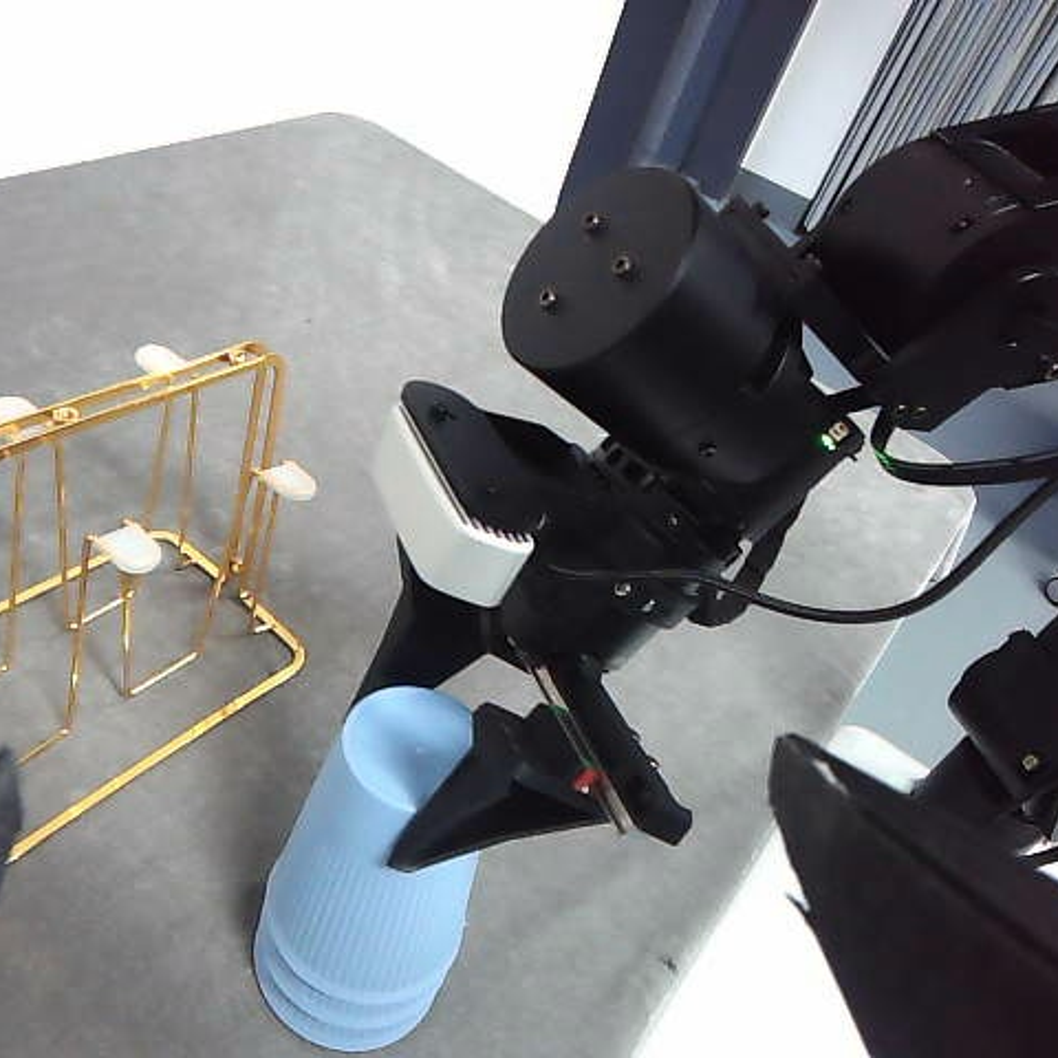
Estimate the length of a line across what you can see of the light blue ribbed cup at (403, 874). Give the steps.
True size ≈ 7.4 cm
Edges: (285, 847), (467, 889)
Apparent size = √((467 − 285)² + (889 − 847)²) = 187 px
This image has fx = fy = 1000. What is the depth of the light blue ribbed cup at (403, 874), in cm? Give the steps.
Distance from the camera = focal length × true size ÷ apparent size = 1000 × 7.4 ÷ 187 = 39.6 cm
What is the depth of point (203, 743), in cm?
51.5
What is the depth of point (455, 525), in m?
0.28
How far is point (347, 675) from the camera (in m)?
0.57
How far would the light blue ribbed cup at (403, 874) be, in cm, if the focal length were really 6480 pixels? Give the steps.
Distance from the camera = focal length × true size ÷ apparent size = 6480 × 7.4 ÷ 187 = 256.4 cm
